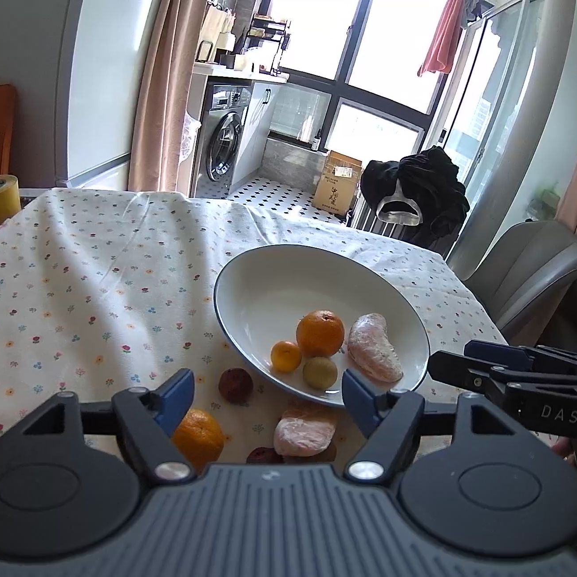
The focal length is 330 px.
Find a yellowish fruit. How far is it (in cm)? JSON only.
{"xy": [318, 373], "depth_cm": 25.3}
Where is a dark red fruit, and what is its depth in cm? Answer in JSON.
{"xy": [235, 385], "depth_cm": 23.4}
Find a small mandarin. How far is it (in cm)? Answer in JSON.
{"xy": [285, 355], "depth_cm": 25.9}
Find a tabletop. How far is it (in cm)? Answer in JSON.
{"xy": [65, 289], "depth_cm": 27.3}
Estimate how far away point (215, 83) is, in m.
1.36
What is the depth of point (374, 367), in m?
0.27
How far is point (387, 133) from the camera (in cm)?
243.0
